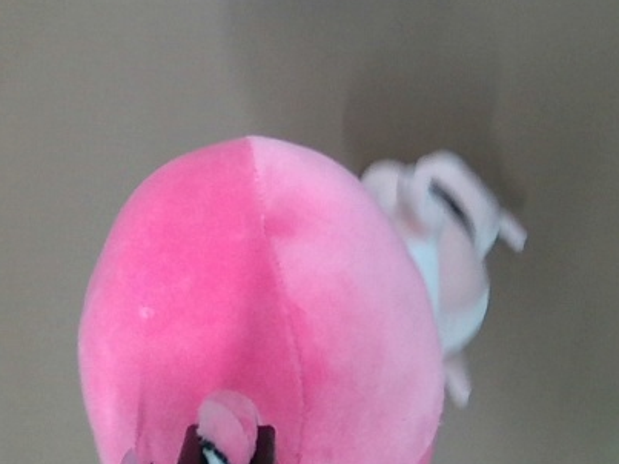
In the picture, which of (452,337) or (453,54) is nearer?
(452,337)

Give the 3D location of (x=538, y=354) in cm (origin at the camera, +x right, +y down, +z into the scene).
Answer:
(22.3, 12.0, 59.4)

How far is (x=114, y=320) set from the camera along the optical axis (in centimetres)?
17.4

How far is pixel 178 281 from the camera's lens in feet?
0.574

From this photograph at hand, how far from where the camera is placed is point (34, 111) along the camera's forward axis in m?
0.493

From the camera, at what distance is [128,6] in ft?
1.521

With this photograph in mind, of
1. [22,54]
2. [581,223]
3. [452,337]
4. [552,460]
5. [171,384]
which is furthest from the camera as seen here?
[552,460]

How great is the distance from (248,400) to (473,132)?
0.403m

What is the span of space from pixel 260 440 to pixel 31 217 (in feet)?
1.497

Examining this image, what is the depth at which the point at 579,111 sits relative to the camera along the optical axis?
50.6 cm

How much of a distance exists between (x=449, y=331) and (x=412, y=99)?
20.6 centimetres

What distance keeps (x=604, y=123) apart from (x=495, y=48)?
0.115 m

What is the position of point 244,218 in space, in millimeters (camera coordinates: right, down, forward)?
(-20, -4, 186)

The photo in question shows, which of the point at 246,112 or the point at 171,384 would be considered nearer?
the point at 171,384

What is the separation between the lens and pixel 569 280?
1.855 feet

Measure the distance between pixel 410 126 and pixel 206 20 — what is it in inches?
7.41

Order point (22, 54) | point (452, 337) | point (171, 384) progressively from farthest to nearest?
point (22, 54) > point (452, 337) > point (171, 384)

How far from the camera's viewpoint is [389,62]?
48.6 centimetres

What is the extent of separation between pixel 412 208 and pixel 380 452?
0.245 metres

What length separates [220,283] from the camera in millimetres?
175

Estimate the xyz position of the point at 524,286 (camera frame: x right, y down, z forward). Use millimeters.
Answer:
(200, 51, 566)

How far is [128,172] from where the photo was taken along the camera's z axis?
516mm

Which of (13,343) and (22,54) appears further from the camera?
(13,343)
